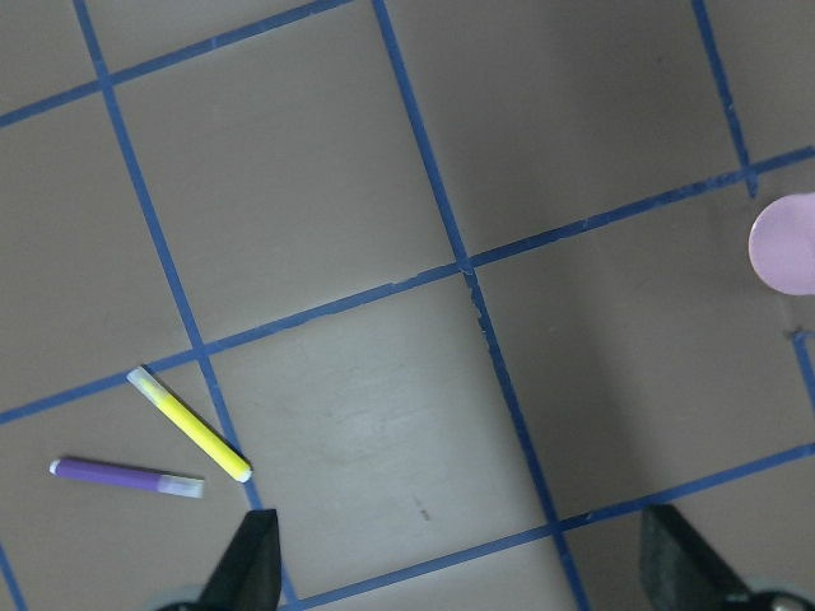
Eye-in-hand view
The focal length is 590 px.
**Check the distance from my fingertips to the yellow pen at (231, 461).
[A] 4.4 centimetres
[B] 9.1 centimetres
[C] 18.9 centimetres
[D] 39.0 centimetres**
[D] 39.0 centimetres

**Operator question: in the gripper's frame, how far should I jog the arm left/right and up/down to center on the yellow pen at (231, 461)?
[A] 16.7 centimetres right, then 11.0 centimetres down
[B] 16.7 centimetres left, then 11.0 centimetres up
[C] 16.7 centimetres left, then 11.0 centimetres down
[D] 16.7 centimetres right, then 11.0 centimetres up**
[C] 16.7 centimetres left, then 11.0 centimetres down

